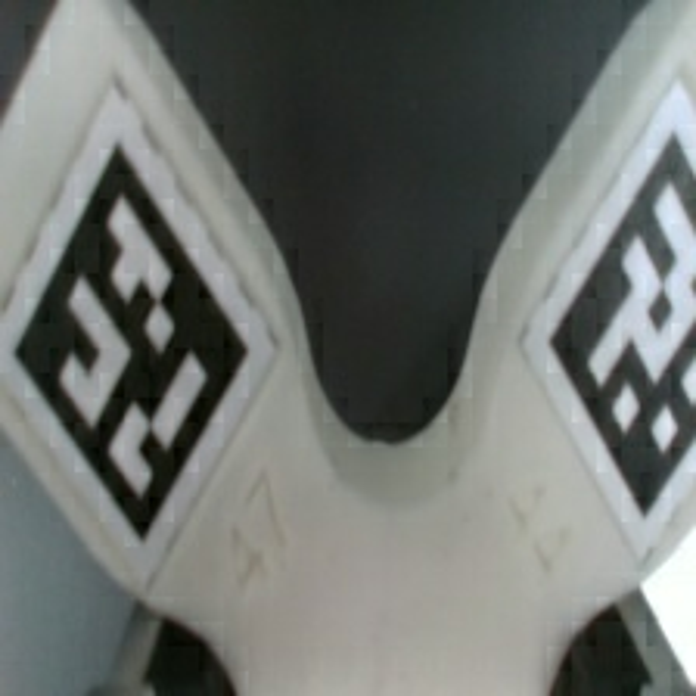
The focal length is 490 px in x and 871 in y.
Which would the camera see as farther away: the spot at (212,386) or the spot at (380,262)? the spot at (380,262)
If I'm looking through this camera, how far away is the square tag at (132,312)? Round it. 0.06 metres
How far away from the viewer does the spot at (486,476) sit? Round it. 0.06 metres
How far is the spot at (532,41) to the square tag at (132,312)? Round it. 0.12 metres
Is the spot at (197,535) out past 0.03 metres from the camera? yes
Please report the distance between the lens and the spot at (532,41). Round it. 0.14 metres
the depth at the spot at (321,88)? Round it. 0.13 metres
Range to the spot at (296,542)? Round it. 0.07 metres
